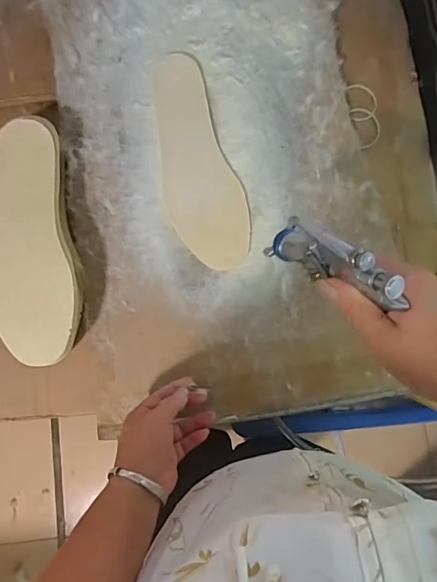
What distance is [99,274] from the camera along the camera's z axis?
1.783 ft

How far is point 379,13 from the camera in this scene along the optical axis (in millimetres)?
622

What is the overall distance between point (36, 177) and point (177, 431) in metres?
0.312

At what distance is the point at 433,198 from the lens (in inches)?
22.49

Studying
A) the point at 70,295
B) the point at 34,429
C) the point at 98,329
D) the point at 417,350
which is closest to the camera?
the point at 417,350

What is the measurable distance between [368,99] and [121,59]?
31.6 centimetres

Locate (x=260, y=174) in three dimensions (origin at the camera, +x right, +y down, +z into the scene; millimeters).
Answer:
(51, -142, 561)

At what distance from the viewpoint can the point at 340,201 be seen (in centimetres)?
55.3

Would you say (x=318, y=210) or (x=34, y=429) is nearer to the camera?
(x=318, y=210)

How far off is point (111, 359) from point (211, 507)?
21.9cm

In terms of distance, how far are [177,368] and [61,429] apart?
826 millimetres

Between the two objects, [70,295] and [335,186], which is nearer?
[70,295]

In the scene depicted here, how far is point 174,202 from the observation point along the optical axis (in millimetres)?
551

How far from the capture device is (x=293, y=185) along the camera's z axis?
0.559 metres

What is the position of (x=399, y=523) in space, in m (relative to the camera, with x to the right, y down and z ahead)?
(0.088, 0.114, 0.219)

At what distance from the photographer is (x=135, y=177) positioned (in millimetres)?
558

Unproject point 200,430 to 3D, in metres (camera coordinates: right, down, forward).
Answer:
(-0.019, 0.151, 0.489)

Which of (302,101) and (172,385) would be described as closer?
(172,385)

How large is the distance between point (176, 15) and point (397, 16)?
297 millimetres

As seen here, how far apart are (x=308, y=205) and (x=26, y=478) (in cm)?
107.1

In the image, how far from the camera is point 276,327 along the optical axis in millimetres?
539

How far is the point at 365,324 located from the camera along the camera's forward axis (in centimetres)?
30.8

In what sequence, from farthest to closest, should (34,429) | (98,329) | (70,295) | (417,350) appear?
(34,429)
(98,329)
(70,295)
(417,350)
